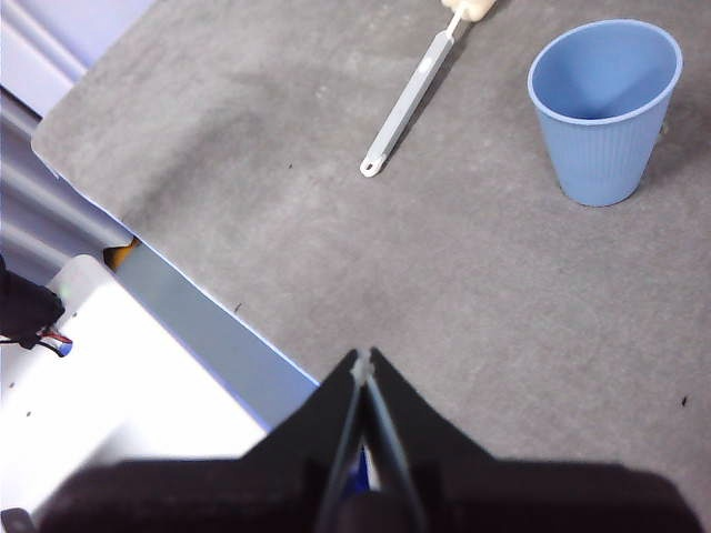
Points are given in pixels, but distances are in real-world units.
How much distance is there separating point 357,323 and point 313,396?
0.309 m

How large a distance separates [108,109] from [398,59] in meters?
0.436

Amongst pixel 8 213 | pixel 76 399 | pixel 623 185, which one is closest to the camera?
pixel 623 185

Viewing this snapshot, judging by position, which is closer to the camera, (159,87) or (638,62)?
(638,62)

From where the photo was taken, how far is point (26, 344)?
0.525m

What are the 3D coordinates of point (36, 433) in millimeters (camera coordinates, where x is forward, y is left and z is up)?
(488, 319, -164)

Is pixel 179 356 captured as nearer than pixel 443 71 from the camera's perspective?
Yes

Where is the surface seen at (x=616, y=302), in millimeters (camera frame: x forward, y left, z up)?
(338, -169, -25)

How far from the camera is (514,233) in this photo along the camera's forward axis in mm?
388

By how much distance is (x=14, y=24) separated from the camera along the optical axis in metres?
1.257

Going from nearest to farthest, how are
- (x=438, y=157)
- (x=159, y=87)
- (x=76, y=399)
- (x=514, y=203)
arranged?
(x=514, y=203) < (x=438, y=157) < (x=76, y=399) < (x=159, y=87)

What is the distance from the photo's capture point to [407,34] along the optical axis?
0.540 metres

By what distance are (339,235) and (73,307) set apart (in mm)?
320

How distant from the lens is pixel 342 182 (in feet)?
1.575

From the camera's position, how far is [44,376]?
519 millimetres

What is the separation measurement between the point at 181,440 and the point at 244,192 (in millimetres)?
248

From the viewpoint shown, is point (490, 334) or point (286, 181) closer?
point (490, 334)

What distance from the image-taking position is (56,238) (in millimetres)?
1622

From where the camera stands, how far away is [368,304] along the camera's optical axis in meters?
0.410

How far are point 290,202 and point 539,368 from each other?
28.0cm

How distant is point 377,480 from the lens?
0.377ft

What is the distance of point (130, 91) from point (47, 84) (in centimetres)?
90.8

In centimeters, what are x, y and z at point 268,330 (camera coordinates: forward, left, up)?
(43.6, 8.4, -5.7)
